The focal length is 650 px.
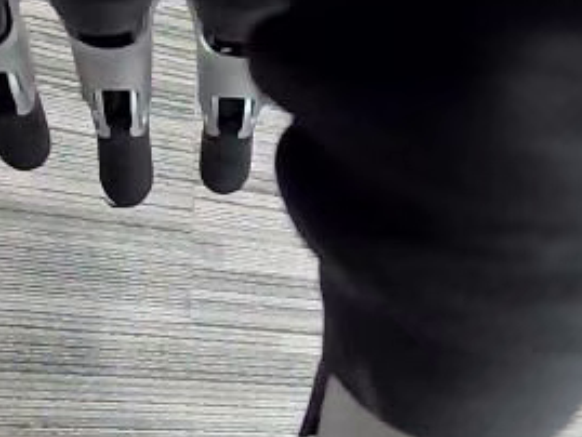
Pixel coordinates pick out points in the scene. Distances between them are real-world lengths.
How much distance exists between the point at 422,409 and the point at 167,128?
58.0 centimetres

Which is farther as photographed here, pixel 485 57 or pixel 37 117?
pixel 37 117

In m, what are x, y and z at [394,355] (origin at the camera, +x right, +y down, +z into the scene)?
(0.013, 0.017, 0.083)

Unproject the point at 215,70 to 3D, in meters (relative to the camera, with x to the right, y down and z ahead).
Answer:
(-0.018, -0.034, 0.153)

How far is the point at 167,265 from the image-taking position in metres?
0.607

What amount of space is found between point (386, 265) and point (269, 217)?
58.9 cm

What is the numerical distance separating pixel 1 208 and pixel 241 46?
1.603ft

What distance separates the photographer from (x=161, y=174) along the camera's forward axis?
2.053ft

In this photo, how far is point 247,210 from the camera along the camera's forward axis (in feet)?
2.148

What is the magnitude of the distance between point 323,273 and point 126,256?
533 mm

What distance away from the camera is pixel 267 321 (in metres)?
0.635

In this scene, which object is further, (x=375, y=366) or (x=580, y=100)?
(x=375, y=366)

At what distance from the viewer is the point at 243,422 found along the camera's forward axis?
0.601m

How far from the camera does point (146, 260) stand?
1.968 ft

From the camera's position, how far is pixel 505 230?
6.7 centimetres

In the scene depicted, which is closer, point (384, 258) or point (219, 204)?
point (384, 258)

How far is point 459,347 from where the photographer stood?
3.08 inches

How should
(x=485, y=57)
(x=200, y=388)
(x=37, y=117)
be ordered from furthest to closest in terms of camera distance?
(x=200, y=388)
(x=37, y=117)
(x=485, y=57)

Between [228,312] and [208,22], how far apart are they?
513 mm

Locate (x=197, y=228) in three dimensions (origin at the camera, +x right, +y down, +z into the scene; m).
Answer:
(-0.092, 0.010, 0.628)

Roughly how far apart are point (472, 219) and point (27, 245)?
0.555 metres

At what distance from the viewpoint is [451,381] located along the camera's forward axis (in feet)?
0.272

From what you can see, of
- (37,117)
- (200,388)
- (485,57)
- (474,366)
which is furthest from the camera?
(200,388)
